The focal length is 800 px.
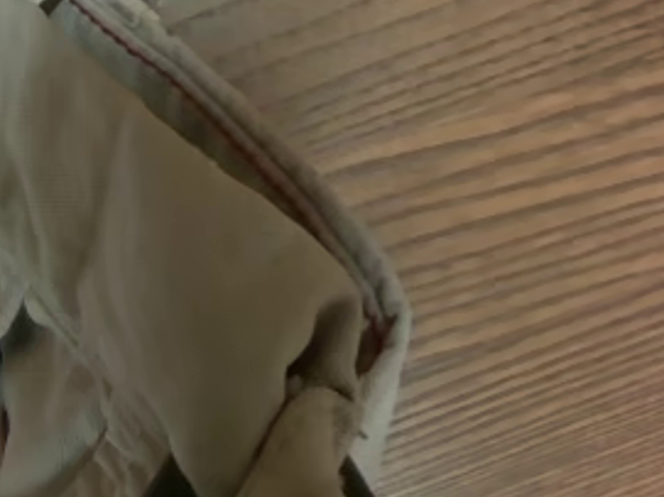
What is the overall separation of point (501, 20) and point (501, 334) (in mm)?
98

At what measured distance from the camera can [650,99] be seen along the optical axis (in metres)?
0.25

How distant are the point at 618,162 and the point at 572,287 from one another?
0.04m

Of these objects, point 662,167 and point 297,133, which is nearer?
point 297,133

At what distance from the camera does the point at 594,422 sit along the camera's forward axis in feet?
0.92

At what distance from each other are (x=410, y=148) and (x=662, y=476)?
0.15 m

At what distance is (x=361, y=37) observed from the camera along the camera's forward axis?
0.22 meters

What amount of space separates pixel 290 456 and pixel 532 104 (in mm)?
183

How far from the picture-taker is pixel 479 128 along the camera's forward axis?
24.0 centimetres

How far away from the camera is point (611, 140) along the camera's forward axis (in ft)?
0.83

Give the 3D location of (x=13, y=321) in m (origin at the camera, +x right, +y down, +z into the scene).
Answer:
(-0.089, 0.020, 0.215)

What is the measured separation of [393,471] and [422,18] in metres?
0.14

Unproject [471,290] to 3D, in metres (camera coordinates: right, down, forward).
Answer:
(0.043, 0.013, 0.255)

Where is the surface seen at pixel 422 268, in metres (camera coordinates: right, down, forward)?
(0.027, 0.006, 0.248)

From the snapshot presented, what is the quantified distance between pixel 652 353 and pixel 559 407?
3.6cm

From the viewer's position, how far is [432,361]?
25.8 cm

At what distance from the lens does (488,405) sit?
26.8 cm

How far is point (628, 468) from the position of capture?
28.8cm

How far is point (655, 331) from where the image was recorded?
0.902 ft
